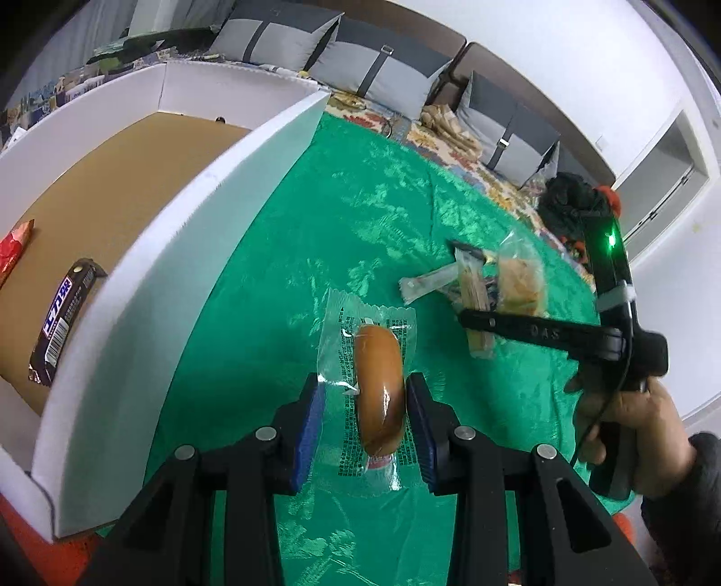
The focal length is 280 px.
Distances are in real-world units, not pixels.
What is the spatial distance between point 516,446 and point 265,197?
0.368m

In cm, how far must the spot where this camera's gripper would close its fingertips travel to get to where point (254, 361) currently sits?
9.2

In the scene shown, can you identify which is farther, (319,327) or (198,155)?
(198,155)

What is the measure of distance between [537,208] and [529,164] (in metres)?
0.237

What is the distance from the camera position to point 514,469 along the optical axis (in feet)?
0.207

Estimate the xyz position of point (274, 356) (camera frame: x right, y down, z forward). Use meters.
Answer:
(-0.064, 0.034, 0.190)

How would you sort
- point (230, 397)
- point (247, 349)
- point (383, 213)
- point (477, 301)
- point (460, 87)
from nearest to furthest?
point (230, 397) < point (247, 349) < point (477, 301) < point (383, 213) < point (460, 87)

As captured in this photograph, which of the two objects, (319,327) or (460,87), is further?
(460,87)

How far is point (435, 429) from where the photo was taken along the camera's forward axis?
3.14 inches

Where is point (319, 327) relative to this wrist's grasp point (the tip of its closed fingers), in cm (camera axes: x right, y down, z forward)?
(-3.5, -2.0, 8.9)

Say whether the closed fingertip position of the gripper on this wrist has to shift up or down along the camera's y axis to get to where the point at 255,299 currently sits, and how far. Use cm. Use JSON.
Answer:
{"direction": "up", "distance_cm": 4.2}

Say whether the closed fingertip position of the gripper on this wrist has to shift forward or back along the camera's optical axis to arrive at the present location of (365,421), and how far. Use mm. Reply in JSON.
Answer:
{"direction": "back", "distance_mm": 26}

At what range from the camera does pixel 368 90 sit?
0.928m

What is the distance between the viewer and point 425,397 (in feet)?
0.320

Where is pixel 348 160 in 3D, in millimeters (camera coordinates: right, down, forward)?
(-25, -236, 395)

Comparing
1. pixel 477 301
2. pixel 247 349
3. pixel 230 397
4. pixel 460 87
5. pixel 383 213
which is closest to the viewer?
pixel 230 397

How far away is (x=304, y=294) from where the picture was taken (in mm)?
230

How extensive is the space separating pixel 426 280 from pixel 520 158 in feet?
4.277

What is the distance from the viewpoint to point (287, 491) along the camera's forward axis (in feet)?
0.204

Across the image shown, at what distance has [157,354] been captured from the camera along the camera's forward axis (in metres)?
0.114

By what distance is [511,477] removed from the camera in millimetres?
61

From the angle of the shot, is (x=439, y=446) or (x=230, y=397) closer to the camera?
(x=439, y=446)

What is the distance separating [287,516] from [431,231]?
1.215 feet

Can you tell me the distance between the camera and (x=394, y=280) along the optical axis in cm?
28.7

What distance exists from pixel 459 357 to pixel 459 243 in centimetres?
18.6

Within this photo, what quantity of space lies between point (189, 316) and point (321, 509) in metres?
0.152

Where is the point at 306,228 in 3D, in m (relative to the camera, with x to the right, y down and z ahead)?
(-0.059, -0.083, 0.273)
